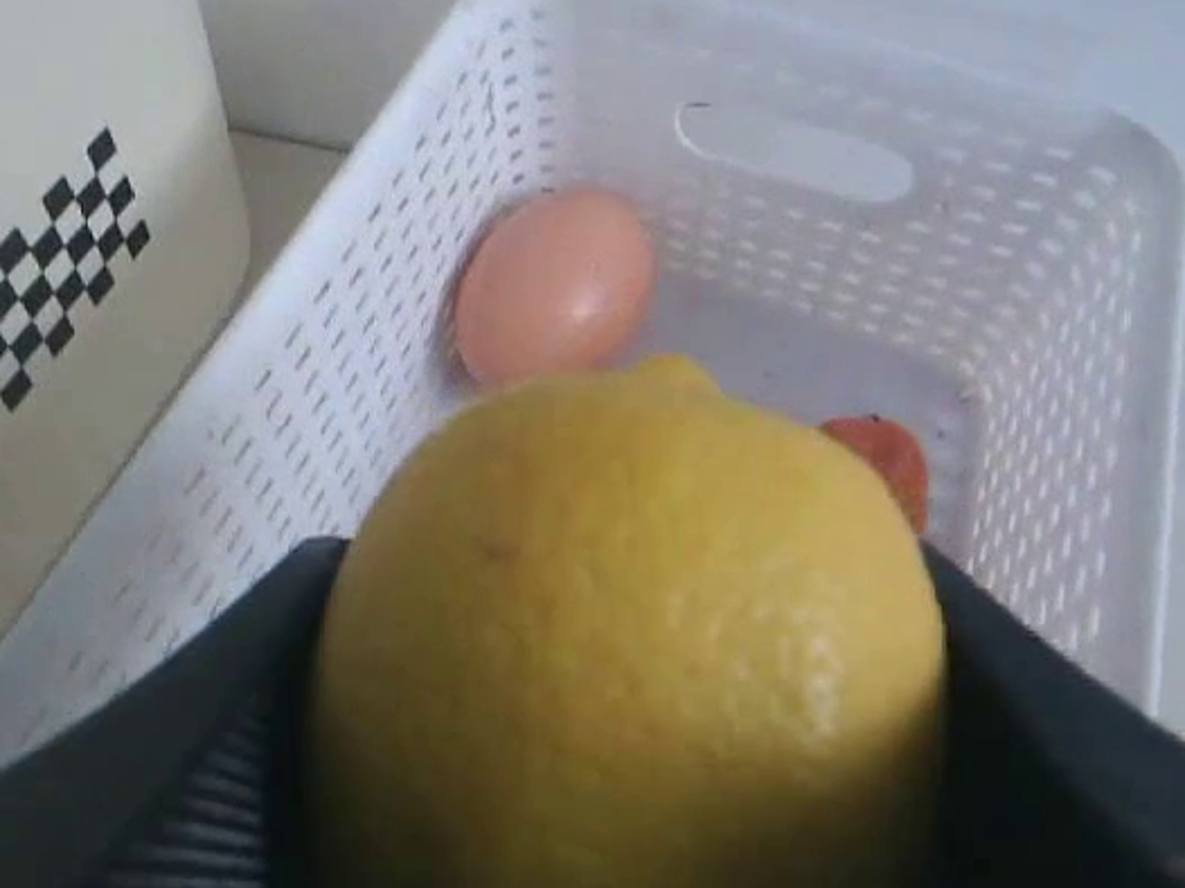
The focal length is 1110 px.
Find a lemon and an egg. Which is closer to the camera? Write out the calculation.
Lemon: pixel (636, 580), depth ≈ 8.2 cm
Egg: pixel (553, 280), depth ≈ 25.2 cm
Comparison: 8.2 < 25.2
Answer: lemon
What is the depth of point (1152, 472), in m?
0.172
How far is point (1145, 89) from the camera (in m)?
0.245
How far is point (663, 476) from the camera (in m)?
0.088
